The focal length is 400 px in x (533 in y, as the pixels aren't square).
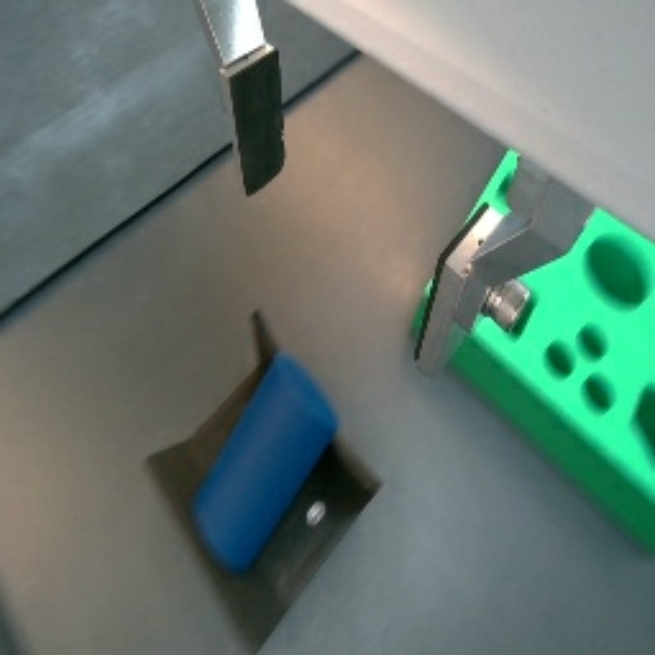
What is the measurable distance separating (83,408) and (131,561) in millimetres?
101

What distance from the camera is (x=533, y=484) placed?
318mm

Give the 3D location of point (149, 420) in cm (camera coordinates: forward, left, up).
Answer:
(31.9, 13.7, -5.6)

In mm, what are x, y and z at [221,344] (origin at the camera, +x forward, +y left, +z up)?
(344, 85, -11)

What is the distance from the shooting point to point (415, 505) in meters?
0.309

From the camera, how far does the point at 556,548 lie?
11.94 inches

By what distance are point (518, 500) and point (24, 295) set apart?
431mm

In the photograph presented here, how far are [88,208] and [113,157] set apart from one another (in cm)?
4.2

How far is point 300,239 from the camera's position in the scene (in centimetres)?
38.5

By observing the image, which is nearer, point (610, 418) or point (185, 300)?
point (610, 418)

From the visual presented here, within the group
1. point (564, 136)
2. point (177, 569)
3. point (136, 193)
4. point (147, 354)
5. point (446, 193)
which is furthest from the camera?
point (446, 193)

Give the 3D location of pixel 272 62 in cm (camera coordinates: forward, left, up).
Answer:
(14.5, 1.7, 7.3)

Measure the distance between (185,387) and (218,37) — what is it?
0.778ft

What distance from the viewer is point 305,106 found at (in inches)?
17.50

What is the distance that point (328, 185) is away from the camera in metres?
0.409

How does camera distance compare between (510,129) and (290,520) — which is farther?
(290,520)

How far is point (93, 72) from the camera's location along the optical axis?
0.345 metres

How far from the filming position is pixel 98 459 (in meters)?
0.306

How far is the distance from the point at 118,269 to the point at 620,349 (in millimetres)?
424

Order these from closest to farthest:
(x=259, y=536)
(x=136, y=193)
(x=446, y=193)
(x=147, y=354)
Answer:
1. (x=259, y=536)
2. (x=147, y=354)
3. (x=136, y=193)
4. (x=446, y=193)

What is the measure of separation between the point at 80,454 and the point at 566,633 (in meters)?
0.375

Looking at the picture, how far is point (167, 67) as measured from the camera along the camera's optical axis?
0.374m

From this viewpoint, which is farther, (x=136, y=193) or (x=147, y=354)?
(x=136, y=193)
